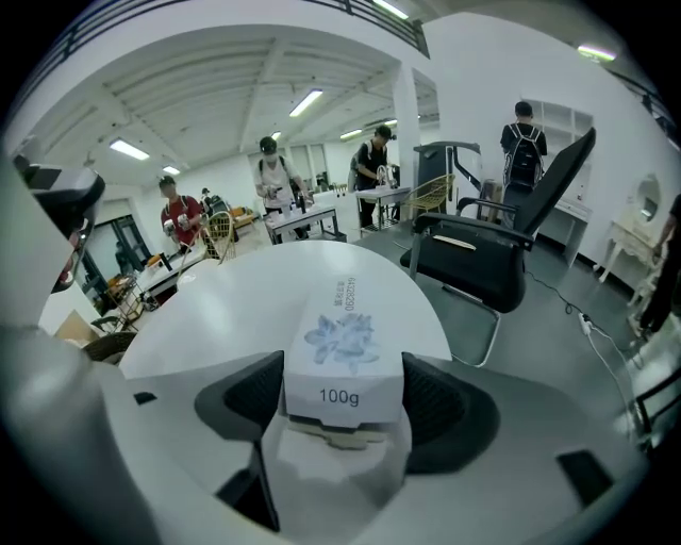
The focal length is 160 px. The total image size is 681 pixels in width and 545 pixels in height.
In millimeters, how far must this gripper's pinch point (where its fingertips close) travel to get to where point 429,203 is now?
1739

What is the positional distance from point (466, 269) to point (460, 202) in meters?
0.48

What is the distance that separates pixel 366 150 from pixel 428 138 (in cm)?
399.3

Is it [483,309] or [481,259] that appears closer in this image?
[481,259]

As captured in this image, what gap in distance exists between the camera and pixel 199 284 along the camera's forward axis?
29.3 cm

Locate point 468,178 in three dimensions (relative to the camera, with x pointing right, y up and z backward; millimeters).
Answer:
(1314, 996, -1210)

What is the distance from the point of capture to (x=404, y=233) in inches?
75.58

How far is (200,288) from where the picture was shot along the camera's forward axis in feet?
0.92

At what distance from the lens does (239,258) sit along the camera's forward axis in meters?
0.37

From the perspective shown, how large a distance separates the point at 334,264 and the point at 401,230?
2.05 metres

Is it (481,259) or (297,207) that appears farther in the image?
(297,207)

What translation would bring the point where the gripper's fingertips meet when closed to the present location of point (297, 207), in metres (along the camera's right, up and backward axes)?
(-0.403, 0.746, -1.391)

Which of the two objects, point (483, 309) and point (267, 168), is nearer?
point (483, 309)

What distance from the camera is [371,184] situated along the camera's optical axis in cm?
216.2

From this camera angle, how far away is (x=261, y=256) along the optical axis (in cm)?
34.6

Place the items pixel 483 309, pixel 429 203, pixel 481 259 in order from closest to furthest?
pixel 481 259 → pixel 483 309 → pixel 429 203

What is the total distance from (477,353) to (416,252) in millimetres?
649

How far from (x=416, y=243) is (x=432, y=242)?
256 millimetres

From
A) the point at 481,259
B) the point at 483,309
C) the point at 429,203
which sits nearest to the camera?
the point at 481,259

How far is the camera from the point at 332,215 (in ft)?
5.37

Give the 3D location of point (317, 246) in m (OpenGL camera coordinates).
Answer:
(-0.042, 0.061, -0.316)

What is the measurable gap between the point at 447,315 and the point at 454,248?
452mm

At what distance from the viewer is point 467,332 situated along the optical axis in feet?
2.44

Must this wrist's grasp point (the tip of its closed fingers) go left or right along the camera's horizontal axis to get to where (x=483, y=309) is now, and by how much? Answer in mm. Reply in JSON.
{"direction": "right", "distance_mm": 959}

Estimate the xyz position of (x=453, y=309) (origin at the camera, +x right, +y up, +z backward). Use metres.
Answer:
(0.741, -0.209, -0.896)

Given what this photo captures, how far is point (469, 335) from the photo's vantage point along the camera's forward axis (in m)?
0.72
